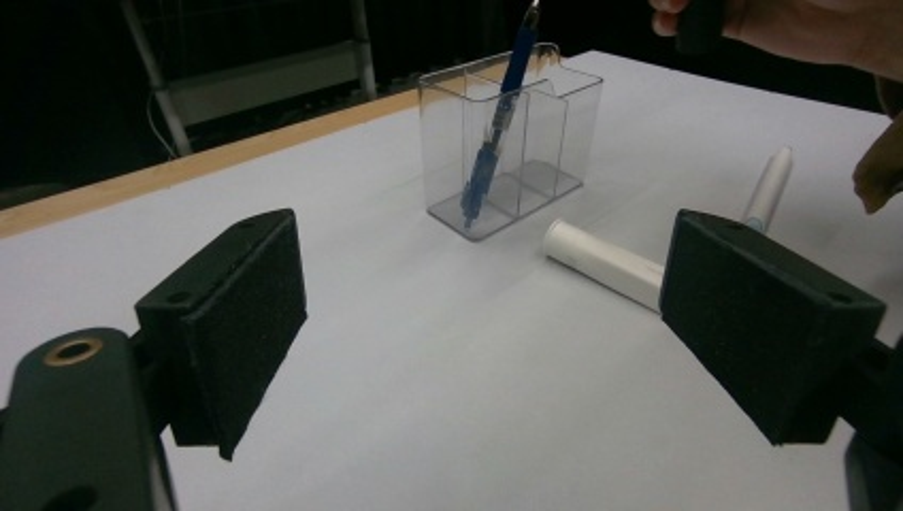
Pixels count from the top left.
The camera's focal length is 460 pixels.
<question>Does the holder at <544, 147> span less than 0.3 meters in width? Write 1 for yes and 0 for no.</question>
<answer>1</answer>
<question>The blue pen at <486, 156> needs to end up where the holder at <544, 147> is; how far left/right, up/down and forward/back should it go by the camera's axes?</question>
<answer>Right: 0.043 meters, up: 0.013 meters, forward: 0.031 meters</answer>
